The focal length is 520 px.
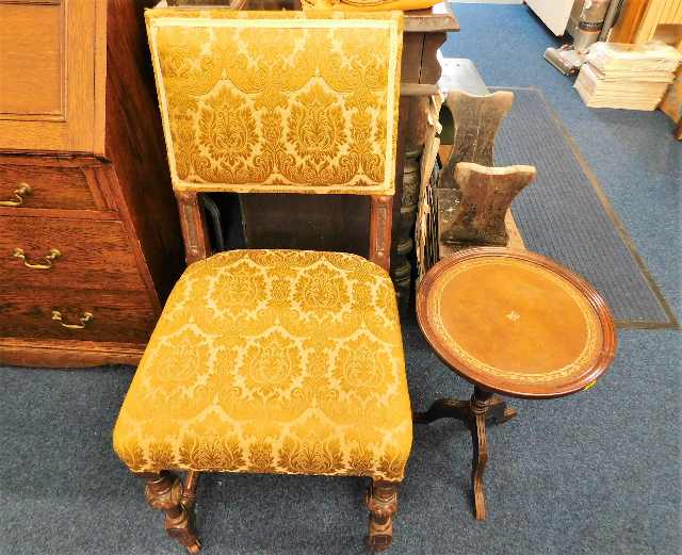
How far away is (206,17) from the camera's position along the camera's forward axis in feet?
3.95

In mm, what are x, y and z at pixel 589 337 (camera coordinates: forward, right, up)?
(1243, 589, -141)

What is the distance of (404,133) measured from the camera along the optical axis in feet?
5.26

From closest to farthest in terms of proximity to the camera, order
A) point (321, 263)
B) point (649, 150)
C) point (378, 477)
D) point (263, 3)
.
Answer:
point (378, 477)
point (321, 263)
point (263, 3)
point (649, 150)

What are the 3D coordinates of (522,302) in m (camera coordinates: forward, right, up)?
(1.32, 0.46, -0.06)

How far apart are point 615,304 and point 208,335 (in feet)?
5.74

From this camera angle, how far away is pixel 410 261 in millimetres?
2100

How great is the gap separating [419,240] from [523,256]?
2.01 feet

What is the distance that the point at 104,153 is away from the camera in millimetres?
1276

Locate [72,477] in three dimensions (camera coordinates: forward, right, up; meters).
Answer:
(1.65, -0.84, -0.63)

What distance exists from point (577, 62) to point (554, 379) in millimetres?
3424

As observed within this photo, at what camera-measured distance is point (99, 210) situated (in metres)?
1.42

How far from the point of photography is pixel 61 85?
4.14 feet

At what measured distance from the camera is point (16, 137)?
1275 mm

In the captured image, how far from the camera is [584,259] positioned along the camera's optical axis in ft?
7.90

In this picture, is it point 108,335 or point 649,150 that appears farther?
point 649,150

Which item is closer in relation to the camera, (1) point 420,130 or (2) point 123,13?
(2) point 123,13

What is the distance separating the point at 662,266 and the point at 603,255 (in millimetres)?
250

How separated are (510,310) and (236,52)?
90 cm

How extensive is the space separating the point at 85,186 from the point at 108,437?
858 millimetres

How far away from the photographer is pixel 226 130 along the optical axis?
1.31 m

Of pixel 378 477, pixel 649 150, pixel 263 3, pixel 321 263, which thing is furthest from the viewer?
pixel 649 150
